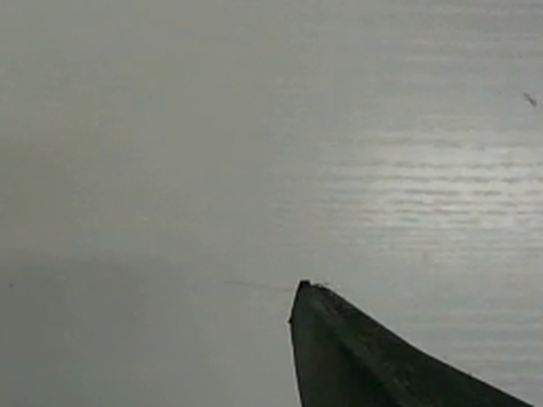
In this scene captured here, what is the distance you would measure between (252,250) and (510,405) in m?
0.161

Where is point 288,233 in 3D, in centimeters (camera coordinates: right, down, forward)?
(0.4, 0.9, 25.4)

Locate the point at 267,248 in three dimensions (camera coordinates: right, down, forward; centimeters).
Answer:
(-0.2, 1.4, 25.3)

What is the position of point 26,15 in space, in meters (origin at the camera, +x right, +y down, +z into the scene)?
(-0.077, -0.059, 0.248)

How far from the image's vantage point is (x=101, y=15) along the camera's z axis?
25.0 cm

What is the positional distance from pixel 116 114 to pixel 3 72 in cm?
3.8

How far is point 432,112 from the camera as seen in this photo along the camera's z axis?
10.13 inches

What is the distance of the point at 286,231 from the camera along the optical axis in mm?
254

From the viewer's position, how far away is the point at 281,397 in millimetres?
254

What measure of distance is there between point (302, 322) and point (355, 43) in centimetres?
13.1

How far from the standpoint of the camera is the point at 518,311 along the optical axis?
259mm

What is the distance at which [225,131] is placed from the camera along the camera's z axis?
25.3 cm

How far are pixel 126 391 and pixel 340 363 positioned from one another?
14.6 cm

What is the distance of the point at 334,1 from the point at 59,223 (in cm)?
10.8

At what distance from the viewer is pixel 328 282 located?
25.5 centimetres

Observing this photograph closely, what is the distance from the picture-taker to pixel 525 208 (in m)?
0.259

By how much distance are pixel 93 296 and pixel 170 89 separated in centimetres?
6.8

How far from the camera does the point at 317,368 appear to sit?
0.134 m
